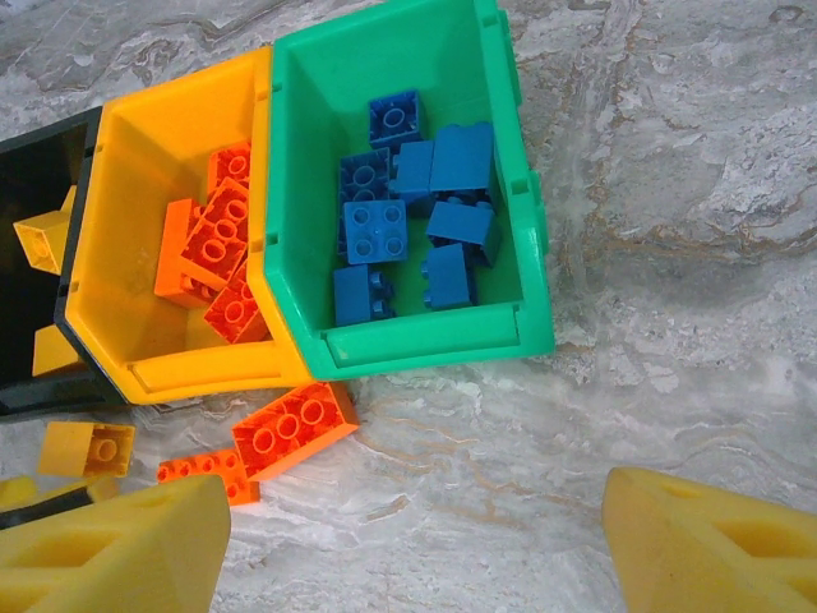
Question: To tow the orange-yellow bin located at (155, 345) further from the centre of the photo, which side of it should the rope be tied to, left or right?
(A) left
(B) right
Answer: A

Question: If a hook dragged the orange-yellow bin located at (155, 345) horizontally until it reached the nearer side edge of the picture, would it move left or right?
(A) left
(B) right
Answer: A

